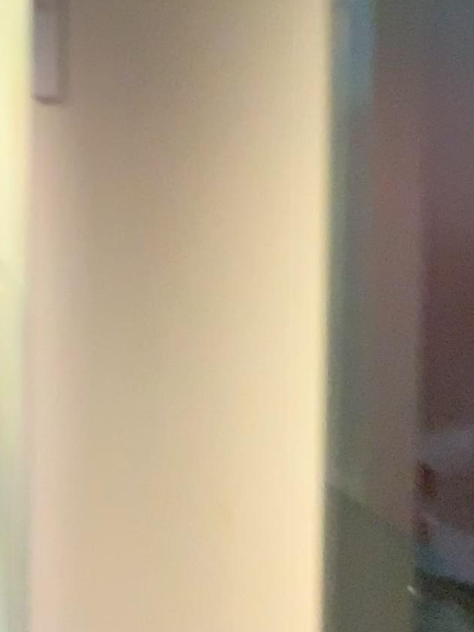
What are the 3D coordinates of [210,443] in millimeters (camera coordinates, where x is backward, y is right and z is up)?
(-1400, -30, -144)

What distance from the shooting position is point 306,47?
3.56ft

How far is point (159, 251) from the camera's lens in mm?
1583

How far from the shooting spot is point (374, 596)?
111cm

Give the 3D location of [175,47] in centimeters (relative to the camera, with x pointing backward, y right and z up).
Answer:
(-148, -8, 33)

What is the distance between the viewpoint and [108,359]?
186 centimetres

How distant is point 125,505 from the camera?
1.78 m

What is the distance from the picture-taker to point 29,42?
2.43 m

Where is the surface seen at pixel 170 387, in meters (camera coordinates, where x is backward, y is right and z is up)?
(-1.55, -0.08, -0.09)

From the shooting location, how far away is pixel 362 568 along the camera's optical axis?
1.11m

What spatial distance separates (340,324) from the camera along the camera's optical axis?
3.55ft

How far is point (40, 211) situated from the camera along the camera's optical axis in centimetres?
227
